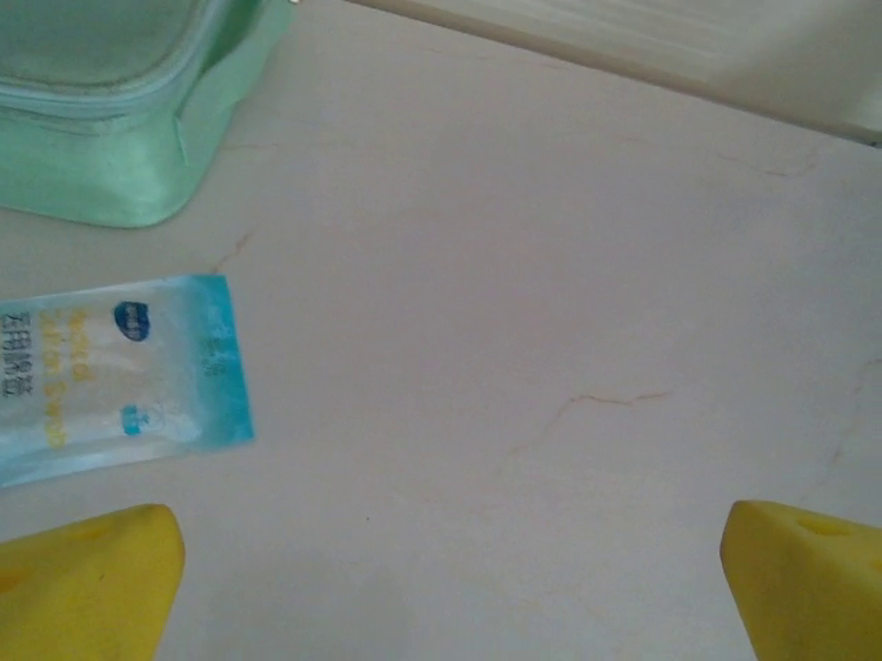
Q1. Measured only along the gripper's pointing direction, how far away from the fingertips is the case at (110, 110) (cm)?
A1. 17.2 cm forward.

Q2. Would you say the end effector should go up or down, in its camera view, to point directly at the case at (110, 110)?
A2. Go up.

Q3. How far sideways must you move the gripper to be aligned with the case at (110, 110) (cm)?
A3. My estimate is 14.1 cm to the left.

